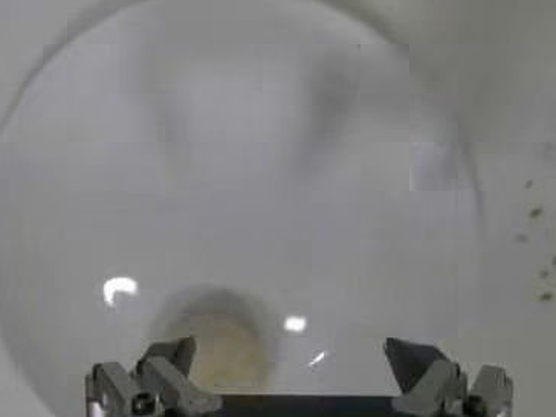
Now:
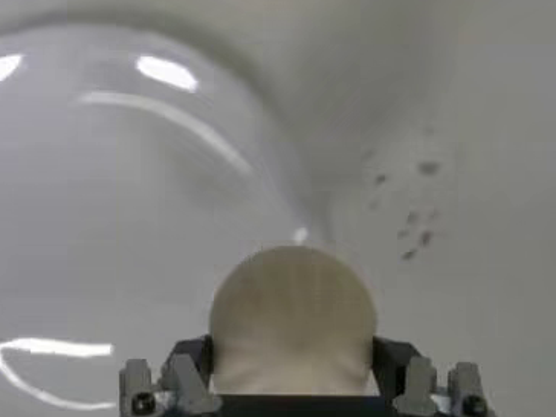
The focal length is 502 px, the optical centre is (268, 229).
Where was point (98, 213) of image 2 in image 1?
[244, 194]
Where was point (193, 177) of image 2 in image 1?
[347, 175]
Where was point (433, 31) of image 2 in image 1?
out of view
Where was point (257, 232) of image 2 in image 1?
[400, 245]
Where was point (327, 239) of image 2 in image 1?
[468, 264]
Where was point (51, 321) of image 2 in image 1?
[175, 296]
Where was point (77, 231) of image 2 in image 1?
[219, 209]
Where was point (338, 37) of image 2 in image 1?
[524, 52]
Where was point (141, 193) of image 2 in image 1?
[291, 181]
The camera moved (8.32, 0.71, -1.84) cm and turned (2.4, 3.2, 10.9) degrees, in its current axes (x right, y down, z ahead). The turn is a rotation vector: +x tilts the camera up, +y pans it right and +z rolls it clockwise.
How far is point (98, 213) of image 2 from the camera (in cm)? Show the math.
Same point in image 1: (244, 194)
Lens distortion: small
With the camera's turn undone = (244, 194) rotated by (-2.4, -3.2, -10.9) degrees = (212, 223)
Disparity in x = 212 − 98 = 114 px
Pixels from centre = 212 − 268 = -56 px
Depth = (focal length × move right − pixels from centre × move ahead) / disparity = (502 × 8.32 − (-56) × (-1.84)) / 114 = (4176.64 − 103.04) / 114 = 4073.6 / 114 = 35.7 cm
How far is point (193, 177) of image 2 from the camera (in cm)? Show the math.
Same point in image 1: (347, 175)
Lens distortion: small
With the camera's turn undone = (347, 175) rotated by (-2.4, -3.2, -10.9) degrees = (309, 185)
Disparity in x = 309 − 193 = 116 px
Pixels from centre = 309 − 268 = 41 px
Depth = (focal length × move right − pixels from centre × move ahead) / disparity = (502 × 8.32 − 41 × (-1.84)) / 116 = (4176.64 − (-75.44)) / 116 = 4252.08 / 116 = 36.7 cm
